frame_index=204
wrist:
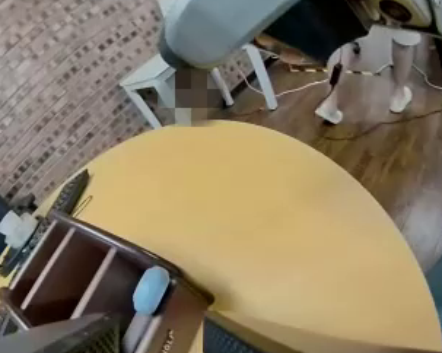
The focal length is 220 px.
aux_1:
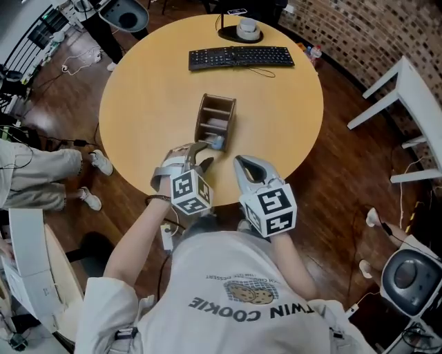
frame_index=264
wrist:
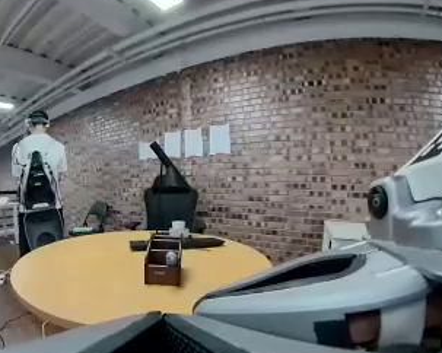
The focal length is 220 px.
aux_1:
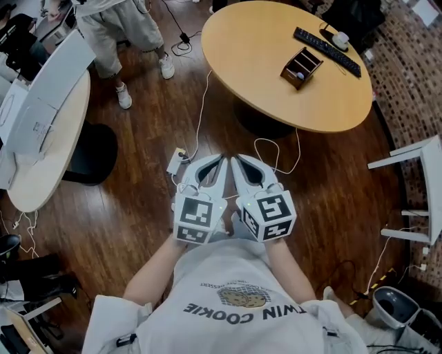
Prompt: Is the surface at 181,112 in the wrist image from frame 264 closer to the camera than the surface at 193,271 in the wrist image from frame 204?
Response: no

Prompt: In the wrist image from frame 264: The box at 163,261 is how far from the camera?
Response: 59.8 cm

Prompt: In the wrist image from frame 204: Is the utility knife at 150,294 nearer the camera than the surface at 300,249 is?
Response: yes

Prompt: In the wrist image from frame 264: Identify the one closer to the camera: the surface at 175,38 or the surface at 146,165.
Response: the surface at 175,38

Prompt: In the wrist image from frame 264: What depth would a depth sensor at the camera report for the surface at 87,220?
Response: 279.5 cm

